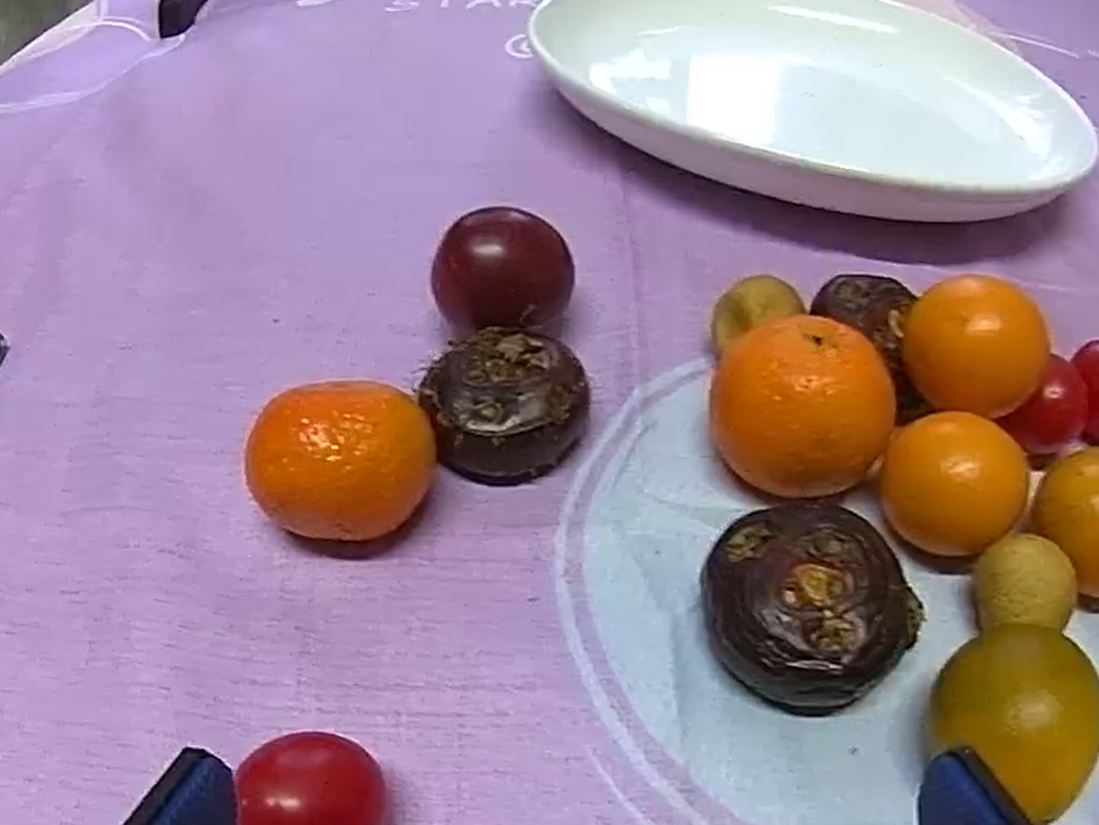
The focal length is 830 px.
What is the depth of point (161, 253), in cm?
25.9
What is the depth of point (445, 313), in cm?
21.8
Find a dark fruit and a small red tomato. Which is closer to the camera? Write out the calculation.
Dark fruit: pixel (809, 603), depth ≈ 15.8 cm
Small red tomato: pixel (306, 793), depth ≈ 13.2 cm
Comparison: 13.2 < 15.8
Closer: small red tomato
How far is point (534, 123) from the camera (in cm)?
31.1
